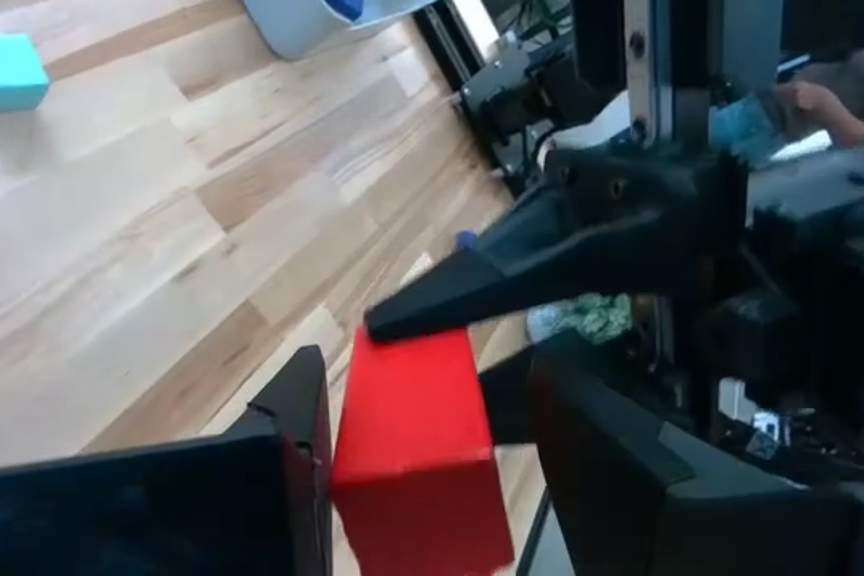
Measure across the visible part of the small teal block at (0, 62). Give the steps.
True span ≈ 4.0 cm
Endpoints: (0, 34), (0, 112)
Apparent span = 112 - 34 = 78 px
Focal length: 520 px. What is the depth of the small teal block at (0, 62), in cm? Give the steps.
Distance = focal length × true span / apparent span = 520 × 4.0 / 78 = 26.7 cm
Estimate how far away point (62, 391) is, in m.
0.287
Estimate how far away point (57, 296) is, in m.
0.294
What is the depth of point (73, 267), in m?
0.303
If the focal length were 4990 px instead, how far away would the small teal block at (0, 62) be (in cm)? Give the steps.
Distance = focal length × true span / apparent span = 4990 × 4.0 / 78 = 255.9 cm
